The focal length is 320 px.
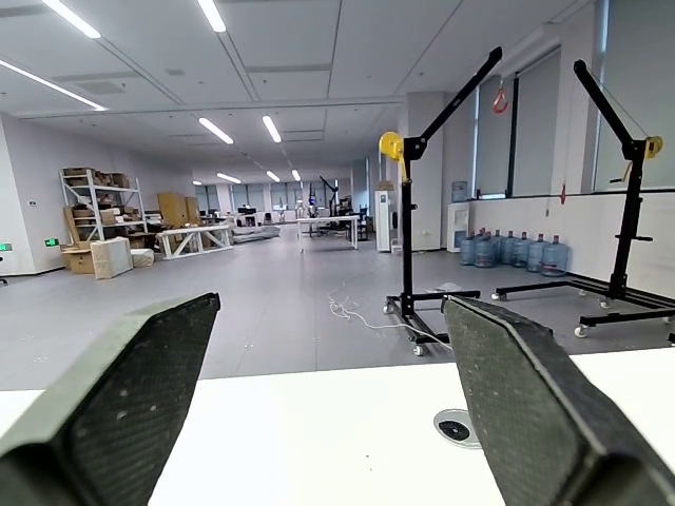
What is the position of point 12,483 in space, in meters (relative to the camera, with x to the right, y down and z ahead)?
(-0.044, 0.028, 0.041)

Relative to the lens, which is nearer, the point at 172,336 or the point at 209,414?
the point at 172,336

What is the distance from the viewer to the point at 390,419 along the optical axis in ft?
1.151

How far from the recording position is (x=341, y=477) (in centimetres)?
28.1

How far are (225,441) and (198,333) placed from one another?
30.3 cm

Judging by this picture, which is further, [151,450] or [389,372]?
[389,372]

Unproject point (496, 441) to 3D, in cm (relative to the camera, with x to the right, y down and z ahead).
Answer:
(3.5, 3.6, 7.0)

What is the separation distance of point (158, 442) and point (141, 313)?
0.088 ft

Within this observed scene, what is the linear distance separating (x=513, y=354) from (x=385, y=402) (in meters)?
0.343

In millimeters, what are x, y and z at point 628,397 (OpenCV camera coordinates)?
(329, 137, 360)

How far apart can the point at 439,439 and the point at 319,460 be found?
12.0 cm

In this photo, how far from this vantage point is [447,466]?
0.286 meters

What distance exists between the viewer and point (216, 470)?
29.6cm

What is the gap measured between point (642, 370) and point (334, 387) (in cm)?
39.8

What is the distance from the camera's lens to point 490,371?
7.1 centimetres

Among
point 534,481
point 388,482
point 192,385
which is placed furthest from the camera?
point 388,482

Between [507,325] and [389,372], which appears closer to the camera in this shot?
[507,325]

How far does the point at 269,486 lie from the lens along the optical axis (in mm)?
275

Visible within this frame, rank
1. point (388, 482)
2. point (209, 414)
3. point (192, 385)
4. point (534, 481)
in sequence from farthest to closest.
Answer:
point (209, 414), point (388, 482), point (192, 385), point (534, 481)

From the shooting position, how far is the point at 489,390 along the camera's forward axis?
0.072 m

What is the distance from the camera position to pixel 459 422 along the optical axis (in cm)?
34.1

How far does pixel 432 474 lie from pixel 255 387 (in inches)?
9.52

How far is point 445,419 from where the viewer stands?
34.6 centimetres
